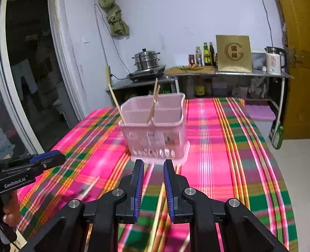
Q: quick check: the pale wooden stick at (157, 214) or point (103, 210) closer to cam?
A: Point (103, 210)
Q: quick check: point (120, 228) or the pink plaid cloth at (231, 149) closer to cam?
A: Point (120, 228)
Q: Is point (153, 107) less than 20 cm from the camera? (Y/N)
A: N
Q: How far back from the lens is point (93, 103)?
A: 133.0 cm
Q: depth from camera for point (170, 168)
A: 10.5 cm
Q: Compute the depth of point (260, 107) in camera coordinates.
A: 119.3 cm
